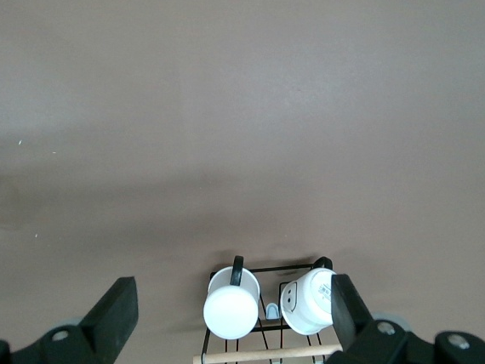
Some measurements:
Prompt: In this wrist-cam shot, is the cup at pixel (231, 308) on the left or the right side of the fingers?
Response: left

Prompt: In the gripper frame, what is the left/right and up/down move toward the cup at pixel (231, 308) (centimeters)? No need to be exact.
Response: left by 3; down by 22

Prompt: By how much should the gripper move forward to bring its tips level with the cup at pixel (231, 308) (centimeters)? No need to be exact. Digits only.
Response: 34

